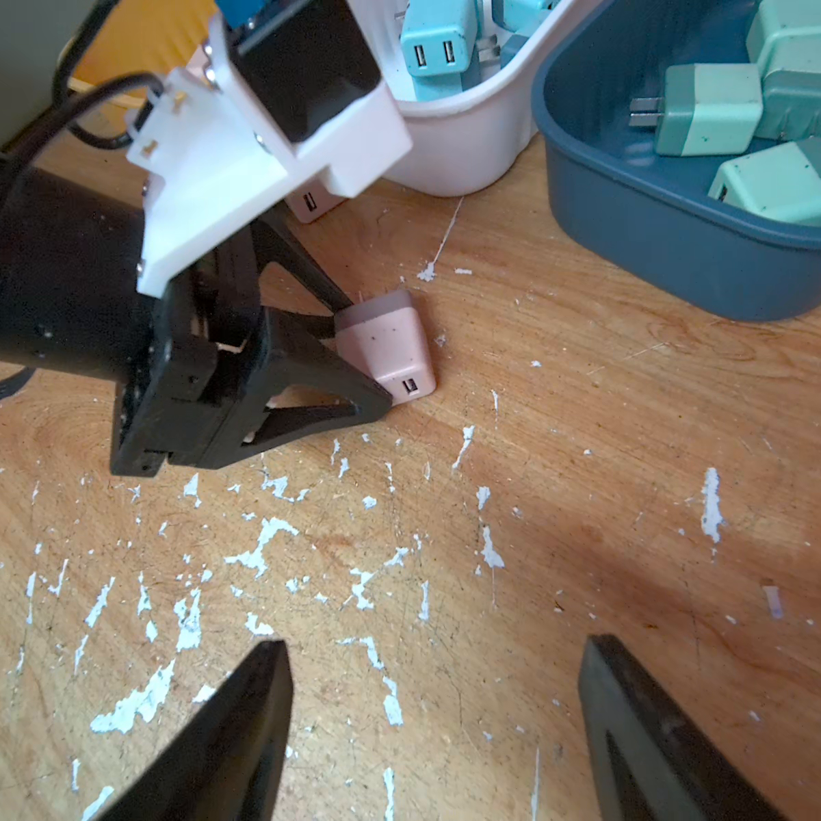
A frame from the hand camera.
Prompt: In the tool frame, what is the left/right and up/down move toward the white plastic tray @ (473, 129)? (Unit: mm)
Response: Go 18 mm right and 98 mm up.

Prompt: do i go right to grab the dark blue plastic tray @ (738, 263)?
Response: yes

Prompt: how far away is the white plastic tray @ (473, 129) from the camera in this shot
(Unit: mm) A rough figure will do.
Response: Looks like 234 mm.

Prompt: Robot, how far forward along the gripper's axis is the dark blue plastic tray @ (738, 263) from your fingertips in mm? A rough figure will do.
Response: Around 119 mm to go.

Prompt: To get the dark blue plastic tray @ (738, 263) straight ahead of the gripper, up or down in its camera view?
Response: I'd say up.

